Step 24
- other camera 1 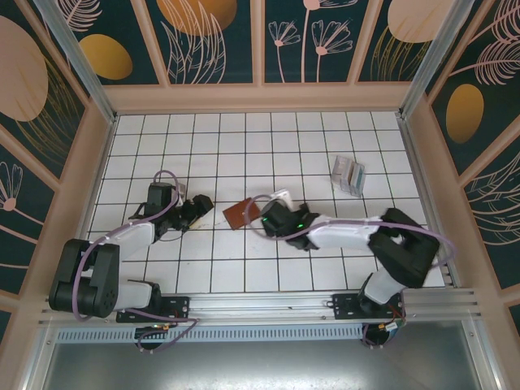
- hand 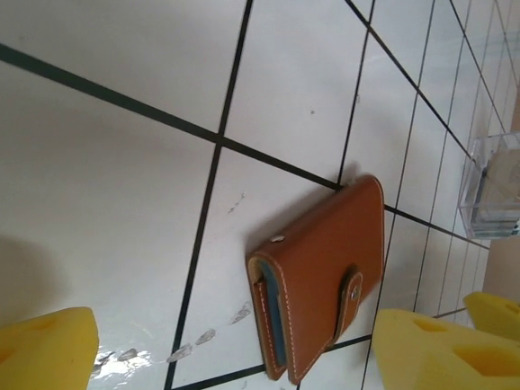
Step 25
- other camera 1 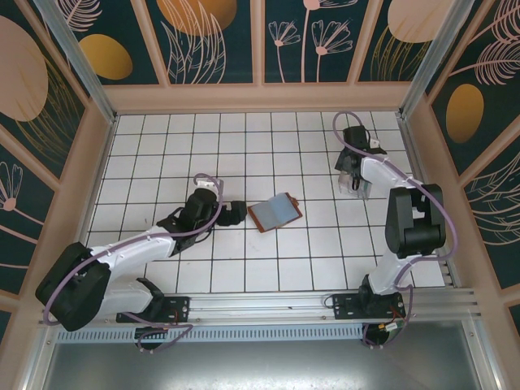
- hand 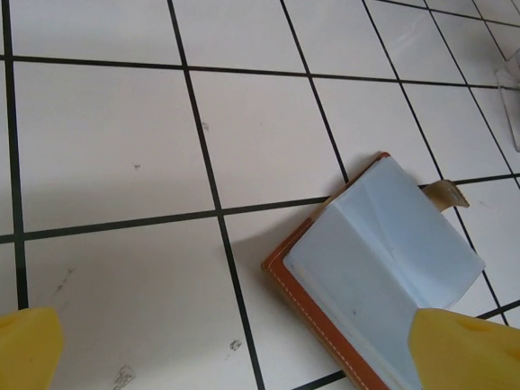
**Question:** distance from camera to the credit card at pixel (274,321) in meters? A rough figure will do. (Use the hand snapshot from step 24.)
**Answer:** approx. 0.16 m

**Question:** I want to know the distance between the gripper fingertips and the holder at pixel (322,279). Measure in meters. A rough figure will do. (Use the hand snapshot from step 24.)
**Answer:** approx. 0.10 m

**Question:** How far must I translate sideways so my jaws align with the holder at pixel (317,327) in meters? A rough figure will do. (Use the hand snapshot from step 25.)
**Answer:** 0.04 m to the right

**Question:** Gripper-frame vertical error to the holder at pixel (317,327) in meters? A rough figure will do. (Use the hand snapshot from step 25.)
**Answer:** 0.06 m down

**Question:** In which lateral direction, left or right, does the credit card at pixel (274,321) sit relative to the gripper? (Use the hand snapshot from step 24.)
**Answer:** right

